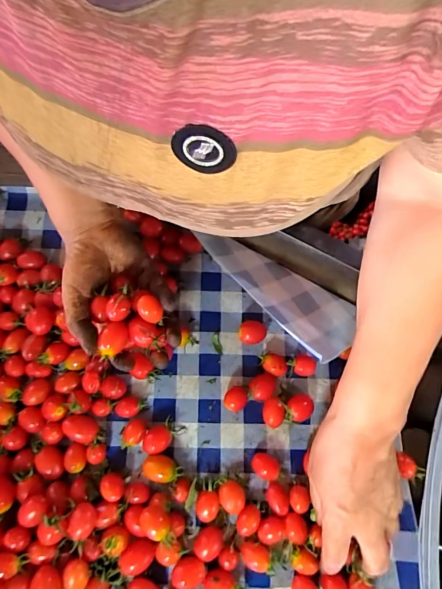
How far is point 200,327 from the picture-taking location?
0.426 m

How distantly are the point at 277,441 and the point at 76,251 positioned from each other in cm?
27.9

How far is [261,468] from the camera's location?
1.234 feet

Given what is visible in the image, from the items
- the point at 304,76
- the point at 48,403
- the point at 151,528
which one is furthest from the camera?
the point at 48,403

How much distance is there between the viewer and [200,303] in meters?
0.435

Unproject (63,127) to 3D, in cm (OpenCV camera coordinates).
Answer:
(-9.7, -10.3, 22.9)

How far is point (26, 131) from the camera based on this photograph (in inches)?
9.70

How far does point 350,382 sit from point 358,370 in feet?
0.040

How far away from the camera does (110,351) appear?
1.053ft

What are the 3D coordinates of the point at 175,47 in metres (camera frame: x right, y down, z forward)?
(-0.021, -0.114, 0.171)

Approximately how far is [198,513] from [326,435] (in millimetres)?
155

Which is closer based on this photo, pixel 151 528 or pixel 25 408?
pixel 151 528

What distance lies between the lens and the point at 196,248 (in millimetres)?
453

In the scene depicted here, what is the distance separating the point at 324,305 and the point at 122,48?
0.296m

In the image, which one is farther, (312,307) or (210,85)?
(312,307)

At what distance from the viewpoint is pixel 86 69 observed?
0.652 ft

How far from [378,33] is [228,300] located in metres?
0.319

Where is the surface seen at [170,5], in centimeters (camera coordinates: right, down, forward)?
(-2.2, -12.6, 16.2)

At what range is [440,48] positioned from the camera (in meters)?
0.141

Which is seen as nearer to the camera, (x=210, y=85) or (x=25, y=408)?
(x=210, y=85)

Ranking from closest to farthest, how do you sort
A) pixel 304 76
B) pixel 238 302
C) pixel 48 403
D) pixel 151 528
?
1. pixel 304 76
2. pixel 151 528
3. pixel 48 403
4. pixel 238 302

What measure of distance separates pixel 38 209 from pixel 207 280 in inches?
8.90

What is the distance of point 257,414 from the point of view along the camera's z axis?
40.0 centimetres
